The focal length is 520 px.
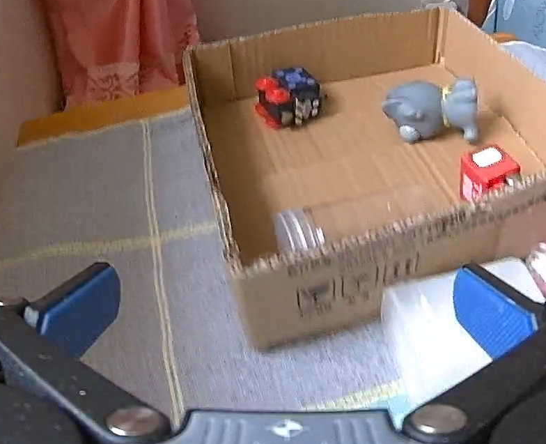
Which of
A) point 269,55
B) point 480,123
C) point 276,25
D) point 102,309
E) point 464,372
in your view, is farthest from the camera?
point 276,25

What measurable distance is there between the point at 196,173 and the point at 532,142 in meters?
0.27

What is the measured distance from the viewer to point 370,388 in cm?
27.4

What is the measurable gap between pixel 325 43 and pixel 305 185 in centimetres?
15.2

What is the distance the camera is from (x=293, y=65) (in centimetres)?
44.4

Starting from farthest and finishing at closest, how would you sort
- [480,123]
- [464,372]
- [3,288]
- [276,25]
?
[276,25]
[480,123]
[3,288]
[464,372]

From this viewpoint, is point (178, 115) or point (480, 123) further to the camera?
point (178, 115)

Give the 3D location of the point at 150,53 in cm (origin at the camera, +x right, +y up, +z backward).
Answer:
(-19.9, 26.7, -78.9)

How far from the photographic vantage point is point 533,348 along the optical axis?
0.08 metres

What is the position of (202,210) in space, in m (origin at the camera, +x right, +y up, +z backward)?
(-0.052, 0.008, -0.381)

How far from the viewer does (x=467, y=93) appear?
359mm

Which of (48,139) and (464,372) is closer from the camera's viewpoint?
(464,372)

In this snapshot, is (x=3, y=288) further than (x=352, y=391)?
Yes

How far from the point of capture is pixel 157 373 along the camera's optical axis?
28.9cm

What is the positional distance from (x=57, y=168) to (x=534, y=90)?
15.49 inches

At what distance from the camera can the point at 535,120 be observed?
35.5 cm

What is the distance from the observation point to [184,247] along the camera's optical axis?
0.36 meters

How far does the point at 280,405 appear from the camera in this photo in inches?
10.76

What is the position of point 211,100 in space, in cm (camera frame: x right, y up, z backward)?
(-5.4, 10.6, -44.2)

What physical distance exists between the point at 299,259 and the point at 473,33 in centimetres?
29.1

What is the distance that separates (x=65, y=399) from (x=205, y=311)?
0.25 meters

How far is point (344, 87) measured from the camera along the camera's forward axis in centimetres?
46.1

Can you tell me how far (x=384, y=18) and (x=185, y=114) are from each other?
7.98 inches
